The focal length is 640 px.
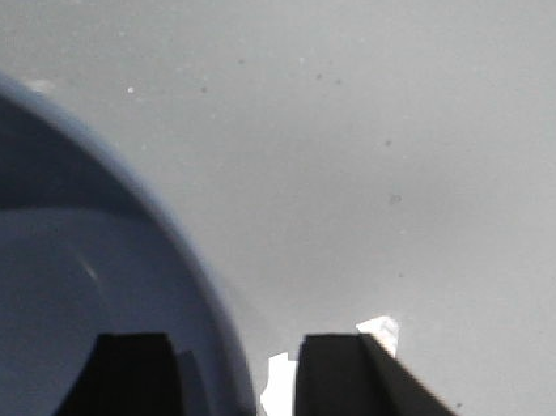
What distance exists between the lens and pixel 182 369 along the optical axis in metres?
0.157

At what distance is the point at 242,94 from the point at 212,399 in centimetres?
7.5

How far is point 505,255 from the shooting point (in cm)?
16.7

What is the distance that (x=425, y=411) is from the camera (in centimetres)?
8.9

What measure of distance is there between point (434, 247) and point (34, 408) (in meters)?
0.107

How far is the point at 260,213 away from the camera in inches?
6.26

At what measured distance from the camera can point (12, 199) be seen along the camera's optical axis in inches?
5.89

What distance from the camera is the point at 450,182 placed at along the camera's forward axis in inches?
6.44

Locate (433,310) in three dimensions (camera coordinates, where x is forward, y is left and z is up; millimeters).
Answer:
(167, -39, -26)

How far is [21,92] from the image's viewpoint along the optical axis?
0.148m

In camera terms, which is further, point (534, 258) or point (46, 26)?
point (534, 258)

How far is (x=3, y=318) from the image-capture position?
6.01 inches

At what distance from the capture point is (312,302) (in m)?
0.163

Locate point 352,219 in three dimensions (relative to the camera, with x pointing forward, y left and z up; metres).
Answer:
(0.162, -0.018, -0.003)

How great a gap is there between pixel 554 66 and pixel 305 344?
10.0cm

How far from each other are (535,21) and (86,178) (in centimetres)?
11.4

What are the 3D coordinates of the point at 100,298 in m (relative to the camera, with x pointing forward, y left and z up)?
(0.154, 0.043, -0.022)

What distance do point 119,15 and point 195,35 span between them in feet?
0.060
